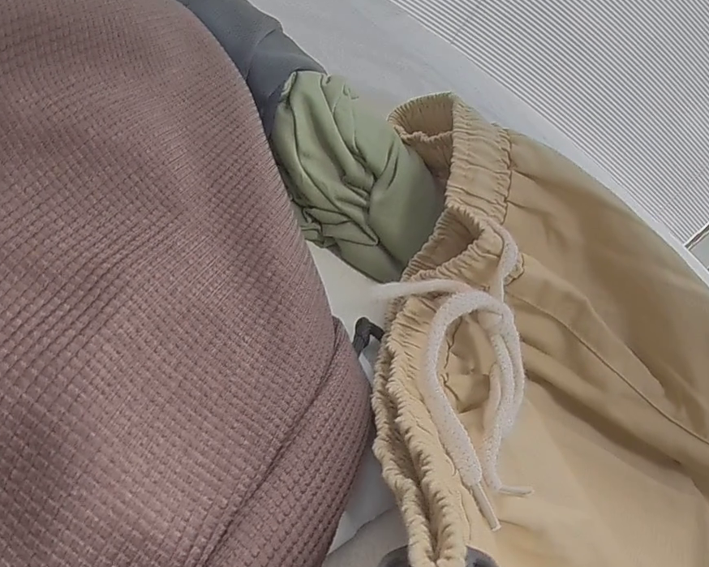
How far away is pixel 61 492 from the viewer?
0.217 feet

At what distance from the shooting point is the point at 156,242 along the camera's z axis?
4.41 inches

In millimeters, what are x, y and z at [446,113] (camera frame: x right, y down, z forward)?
(47, -93, 218)

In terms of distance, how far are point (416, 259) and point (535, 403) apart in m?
0.088

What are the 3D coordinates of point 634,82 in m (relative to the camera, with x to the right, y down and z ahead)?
(0.759, -0.595, 0.971)

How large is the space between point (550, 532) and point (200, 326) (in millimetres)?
141

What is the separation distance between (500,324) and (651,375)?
0.108 metres

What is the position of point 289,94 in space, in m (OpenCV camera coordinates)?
(-0.034, -0.093, 0.202)

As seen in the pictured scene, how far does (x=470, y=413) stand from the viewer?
139 millimetres

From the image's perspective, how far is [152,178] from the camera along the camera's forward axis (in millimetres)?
119

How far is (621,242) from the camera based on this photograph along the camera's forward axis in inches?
6.86

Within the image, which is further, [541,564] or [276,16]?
[276,16]

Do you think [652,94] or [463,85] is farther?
[652,94]

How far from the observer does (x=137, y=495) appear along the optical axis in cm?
7.5

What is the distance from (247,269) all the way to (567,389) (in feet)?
0.519

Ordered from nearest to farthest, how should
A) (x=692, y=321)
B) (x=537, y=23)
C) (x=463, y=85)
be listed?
(x=692, y=321) < (x=463, y=85) < (x=537, y=23)

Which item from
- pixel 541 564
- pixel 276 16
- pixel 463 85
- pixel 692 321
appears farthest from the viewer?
pixel 463 85

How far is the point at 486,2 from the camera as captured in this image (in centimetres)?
96.8

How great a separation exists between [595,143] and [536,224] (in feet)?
3.877

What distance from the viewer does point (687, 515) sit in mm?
172

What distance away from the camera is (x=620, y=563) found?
0.137 m

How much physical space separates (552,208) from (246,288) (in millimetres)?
141

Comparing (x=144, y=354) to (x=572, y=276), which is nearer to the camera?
(x=144, y=354)
